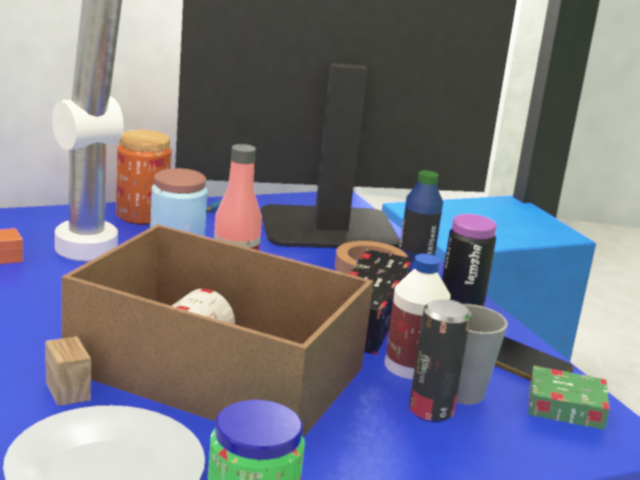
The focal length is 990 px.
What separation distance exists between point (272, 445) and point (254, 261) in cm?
38.7

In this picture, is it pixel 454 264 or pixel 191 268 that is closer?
pixel 191 268

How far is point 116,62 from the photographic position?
62.39 inches

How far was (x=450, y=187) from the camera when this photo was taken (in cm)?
165.1

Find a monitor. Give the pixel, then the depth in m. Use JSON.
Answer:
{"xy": [342, 101], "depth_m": 1.538}

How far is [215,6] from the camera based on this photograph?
147.9cm

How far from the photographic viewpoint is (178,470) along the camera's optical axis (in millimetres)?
974

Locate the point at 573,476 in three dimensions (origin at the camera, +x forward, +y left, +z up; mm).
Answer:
(1050, -270, -252)

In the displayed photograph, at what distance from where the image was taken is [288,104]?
155.4 centimetres

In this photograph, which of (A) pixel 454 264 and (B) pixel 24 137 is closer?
(A) pixel 454 264

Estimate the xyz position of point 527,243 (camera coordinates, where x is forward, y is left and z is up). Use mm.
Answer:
(2373, -500, -8)

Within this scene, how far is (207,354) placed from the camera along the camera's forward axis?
1056mm

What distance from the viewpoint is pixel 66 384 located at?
3.513 feet

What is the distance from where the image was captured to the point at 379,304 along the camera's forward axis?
1.25 meters

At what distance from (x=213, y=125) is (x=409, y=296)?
0.52m

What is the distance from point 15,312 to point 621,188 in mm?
3384

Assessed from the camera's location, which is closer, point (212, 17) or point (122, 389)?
point (122, 389)

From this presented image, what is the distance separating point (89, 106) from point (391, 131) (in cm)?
49.5

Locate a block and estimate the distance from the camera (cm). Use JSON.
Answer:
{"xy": [68, 371], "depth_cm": 106.6}
